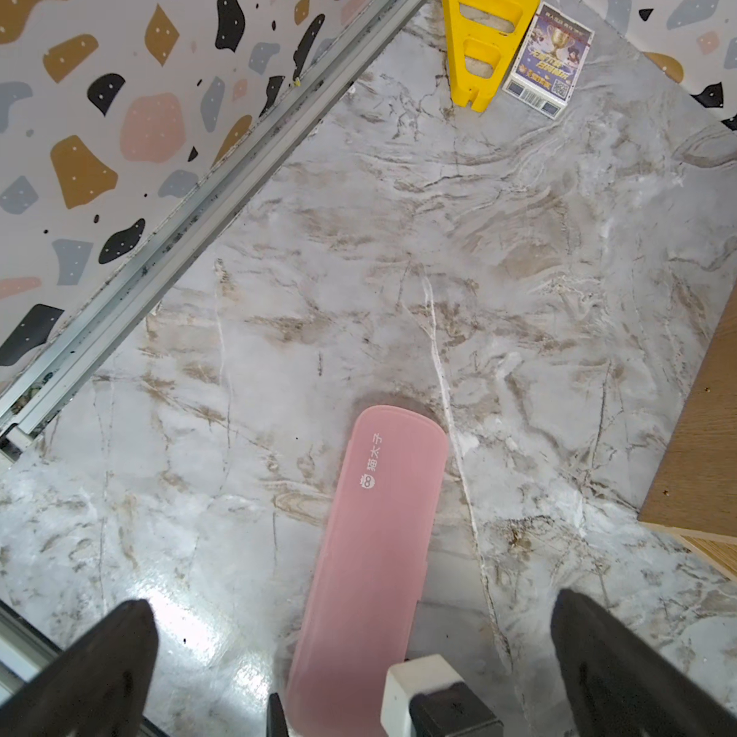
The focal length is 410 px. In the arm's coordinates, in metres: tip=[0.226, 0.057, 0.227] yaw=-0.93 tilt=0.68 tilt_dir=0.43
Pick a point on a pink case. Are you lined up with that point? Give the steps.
Pink case: at (371, 564)
Spot straight below the gripper: (305, 516)
Offset right in the picture ~ 0.049 m
Offset up in the picture ~ -0.033 m
Picture right, in the arm's axes = (cos(yaw), sin(yaw)) = (cos(-0.93), sin(-0.93)) = (0.598, -0.802)
Picture up, in the arm's axes = (-sin(yaw), cos(yaw)) = (0.802, 0.598)
Move = offset right * picture right + offset up * picture up = 0.049 * (0.598, -0.802) + (-0.033) * (0.802, 0.598) = (0.003, -0.059) m
Target = tip + move = (0.226, 0.057) + (0.003, -0.059) = (0.229, -0.002) m
Distance to move = sqrt(0.003**2 + (-0.059)**2) = 0.059 m
Lined up (within 0.02 m)? 0.059 >= 0.02, so no
